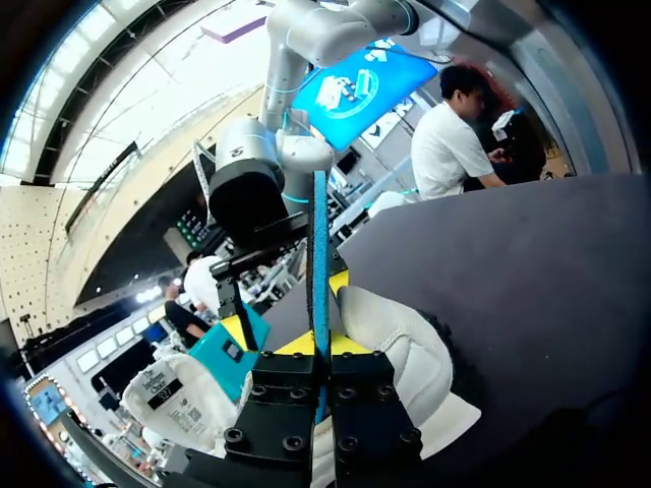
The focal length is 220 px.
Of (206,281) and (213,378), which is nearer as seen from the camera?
(213,378)

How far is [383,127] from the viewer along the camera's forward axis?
332.6cm

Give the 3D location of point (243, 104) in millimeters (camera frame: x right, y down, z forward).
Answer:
(-2051, -3719, 4345)

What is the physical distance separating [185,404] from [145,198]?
622.7 cm

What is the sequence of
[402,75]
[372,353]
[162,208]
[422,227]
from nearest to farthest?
[372,353] < [422,227] < [402,75] < [162,208]

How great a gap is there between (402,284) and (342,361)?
0.892 feet

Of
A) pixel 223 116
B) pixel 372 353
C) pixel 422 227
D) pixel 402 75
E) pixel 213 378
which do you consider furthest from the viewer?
pixel 223 116

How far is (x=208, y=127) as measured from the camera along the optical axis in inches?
170.01

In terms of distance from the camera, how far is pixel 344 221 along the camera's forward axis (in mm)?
2451

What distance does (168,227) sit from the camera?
207.54 inches

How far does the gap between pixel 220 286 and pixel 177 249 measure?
6766 millimetres

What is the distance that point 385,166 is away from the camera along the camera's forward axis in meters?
3.975

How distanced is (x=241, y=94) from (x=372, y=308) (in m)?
6.043

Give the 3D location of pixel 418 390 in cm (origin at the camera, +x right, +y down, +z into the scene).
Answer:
(4.7, 7.1, 8.3)

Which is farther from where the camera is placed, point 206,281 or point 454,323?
point 206,281

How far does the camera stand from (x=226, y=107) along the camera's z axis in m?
4.196

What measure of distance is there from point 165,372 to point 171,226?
693.1 centimetres

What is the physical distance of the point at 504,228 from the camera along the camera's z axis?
0.205 metres

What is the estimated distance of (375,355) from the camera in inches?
3.14

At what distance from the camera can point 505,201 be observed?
0.236m

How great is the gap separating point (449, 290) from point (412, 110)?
320.8 centimetres

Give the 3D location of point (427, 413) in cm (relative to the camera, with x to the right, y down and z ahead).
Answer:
(5.7, 9.0, 8.2)

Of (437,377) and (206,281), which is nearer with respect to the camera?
(437,377)
